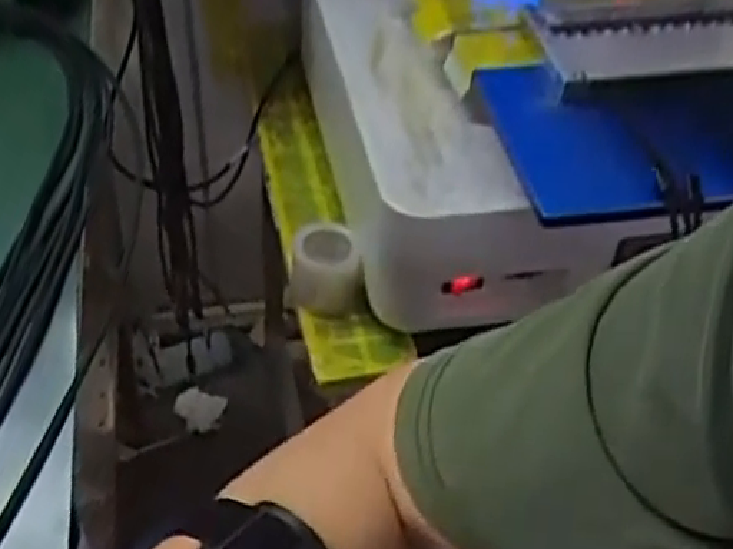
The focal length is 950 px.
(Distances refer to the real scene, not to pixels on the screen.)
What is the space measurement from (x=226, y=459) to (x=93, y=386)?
1.298 ft

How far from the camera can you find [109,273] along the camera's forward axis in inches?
41.92

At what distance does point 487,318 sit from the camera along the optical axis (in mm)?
755

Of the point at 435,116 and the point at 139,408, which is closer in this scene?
the point at 435,116

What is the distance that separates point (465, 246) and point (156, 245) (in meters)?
0.458

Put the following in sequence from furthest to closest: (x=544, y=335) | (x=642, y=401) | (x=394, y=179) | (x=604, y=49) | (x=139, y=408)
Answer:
1. (x=139, y=408)
2. (x=604, y=49)
3. (x=394, y=179)
4. (x=544, y=335)
5. (x=642, y=401)

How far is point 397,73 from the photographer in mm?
710

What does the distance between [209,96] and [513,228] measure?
59.6 cm

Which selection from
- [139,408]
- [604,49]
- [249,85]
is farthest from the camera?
[139,408]

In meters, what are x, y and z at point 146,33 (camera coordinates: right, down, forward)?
(-0.194, -0.213, 0.834)

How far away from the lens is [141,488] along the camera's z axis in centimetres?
128.6

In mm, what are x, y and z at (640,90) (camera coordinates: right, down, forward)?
(203, -137, 719)

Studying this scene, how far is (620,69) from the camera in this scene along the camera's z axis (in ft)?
2.652

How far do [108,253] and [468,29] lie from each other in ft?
1.672

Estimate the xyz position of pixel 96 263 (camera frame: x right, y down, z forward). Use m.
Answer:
(-0.302, -0.012, 1.058)

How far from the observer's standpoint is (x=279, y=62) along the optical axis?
922 millimetres

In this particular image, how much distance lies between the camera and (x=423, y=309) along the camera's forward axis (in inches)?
29.35

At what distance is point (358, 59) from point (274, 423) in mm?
755

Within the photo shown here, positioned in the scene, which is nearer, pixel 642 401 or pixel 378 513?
pixel 642 401

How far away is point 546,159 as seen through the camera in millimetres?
738

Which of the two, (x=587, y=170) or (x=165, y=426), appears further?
(x=165, y=426)

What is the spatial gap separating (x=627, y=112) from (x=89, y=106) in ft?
1.268

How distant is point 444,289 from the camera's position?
72.1 cm
